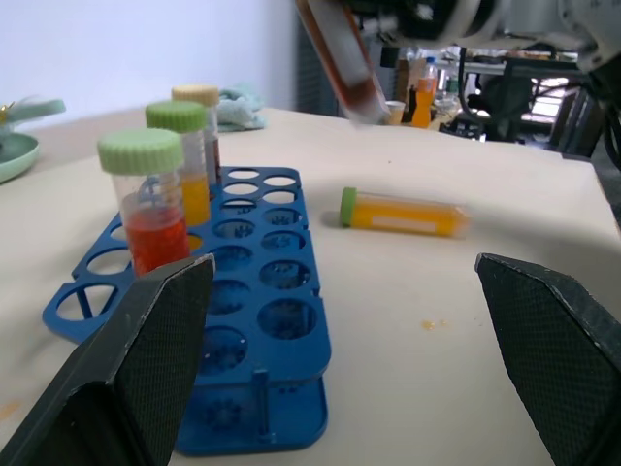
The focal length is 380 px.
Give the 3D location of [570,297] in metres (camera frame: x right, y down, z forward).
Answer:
(0.048, 0.012, 0.070)

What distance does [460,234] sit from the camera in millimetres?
345

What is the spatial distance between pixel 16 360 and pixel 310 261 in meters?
0.166

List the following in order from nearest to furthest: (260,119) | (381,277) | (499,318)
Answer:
1. (499,318)
2. (381,277)
3. (260,119)

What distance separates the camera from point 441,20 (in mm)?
235

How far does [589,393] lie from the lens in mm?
62

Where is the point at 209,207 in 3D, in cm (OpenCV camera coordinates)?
(-7.0, -1.9, 26.4)

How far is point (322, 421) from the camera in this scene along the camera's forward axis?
177 millimetres

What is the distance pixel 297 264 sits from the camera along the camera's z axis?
0.726 feet

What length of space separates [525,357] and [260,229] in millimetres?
192

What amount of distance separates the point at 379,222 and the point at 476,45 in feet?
0.509

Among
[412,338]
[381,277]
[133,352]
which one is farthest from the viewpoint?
[381,277]

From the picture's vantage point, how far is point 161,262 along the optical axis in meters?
0.185

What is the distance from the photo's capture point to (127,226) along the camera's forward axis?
176 mm

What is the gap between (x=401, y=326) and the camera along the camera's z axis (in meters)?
0.238

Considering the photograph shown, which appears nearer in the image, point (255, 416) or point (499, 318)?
point (499, 318)

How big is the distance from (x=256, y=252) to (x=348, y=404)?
9.7 cm

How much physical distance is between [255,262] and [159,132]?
0.085 m

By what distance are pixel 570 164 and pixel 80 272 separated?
0.637 metres

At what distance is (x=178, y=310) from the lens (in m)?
0.077

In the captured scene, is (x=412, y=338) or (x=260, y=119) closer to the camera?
(x=412, y=338)

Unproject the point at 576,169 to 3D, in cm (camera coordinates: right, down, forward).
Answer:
(38.4, -9.4, 54.7)

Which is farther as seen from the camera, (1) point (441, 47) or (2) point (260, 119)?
(2) point (260, 119)
